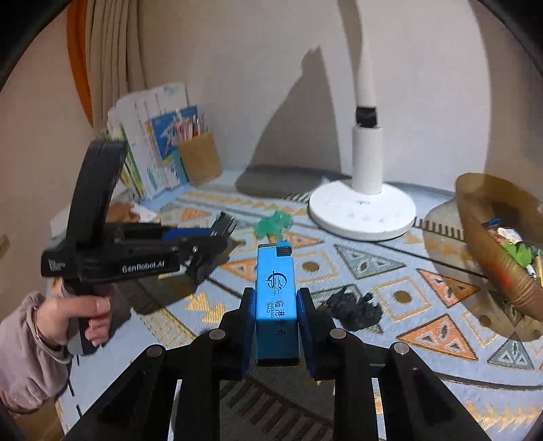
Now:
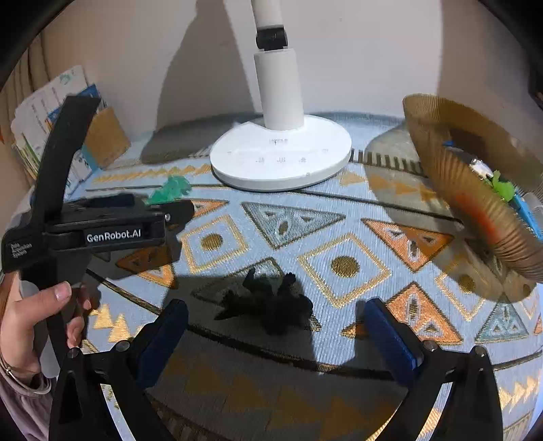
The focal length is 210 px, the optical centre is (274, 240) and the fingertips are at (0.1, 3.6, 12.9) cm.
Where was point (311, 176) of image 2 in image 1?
[386, 234]
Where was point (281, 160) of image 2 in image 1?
[365, 218]
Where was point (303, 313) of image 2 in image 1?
[373, 322]
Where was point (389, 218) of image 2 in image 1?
[435, 270]
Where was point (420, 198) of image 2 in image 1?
[460, 259]
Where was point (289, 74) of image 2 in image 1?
[376, 149]
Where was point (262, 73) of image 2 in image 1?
[357, 145]
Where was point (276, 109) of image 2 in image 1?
[363, 176]
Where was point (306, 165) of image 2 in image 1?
[383, 225]
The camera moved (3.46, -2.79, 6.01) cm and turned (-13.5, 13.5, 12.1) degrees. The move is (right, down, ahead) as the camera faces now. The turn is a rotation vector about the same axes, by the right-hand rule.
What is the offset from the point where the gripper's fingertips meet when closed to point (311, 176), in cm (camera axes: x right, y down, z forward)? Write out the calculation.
In image 1: (386, 234)
Lens distortion: too large to triangulate
Estimated depth ~ 16.8 cm
Right of the camera ~ 3.2 cm
Down from the camera ~ -5.3 cm
Offset = (right, down, depth) - fingertips = (3.2, -5.3, 16.8) - (0.1, 3.6, 12.9) = (3.1, -8.9, 3.9) cm
Between the fingers? no
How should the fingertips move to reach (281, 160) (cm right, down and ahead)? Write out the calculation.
In image 1: (365, 218)
Lens distortion: too large to triangulate
Estimated depth ~ 18.2 cm
Right of the camera ~ 0.7 cm
Down from the camera ~ -7.3 cm
Offset = (right, down, depth) - fingertips = (0.7, -7.3, 18.2) - (0.1, 3.6, 12.9) = (0.6, -10.9, 5.3) cm
Between the fingers? no
